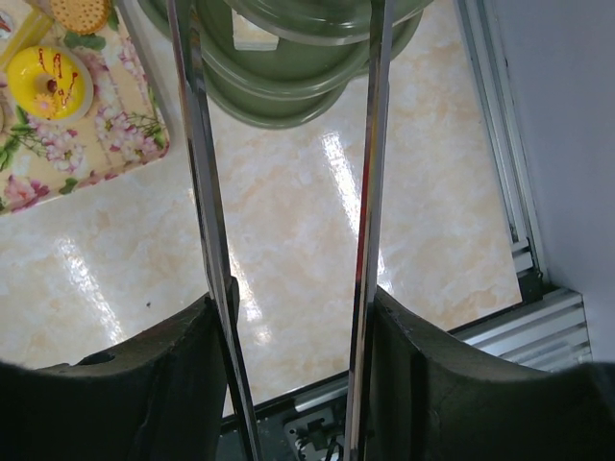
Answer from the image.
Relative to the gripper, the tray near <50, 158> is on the left.
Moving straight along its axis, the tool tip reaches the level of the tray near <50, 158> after 8.7 in.
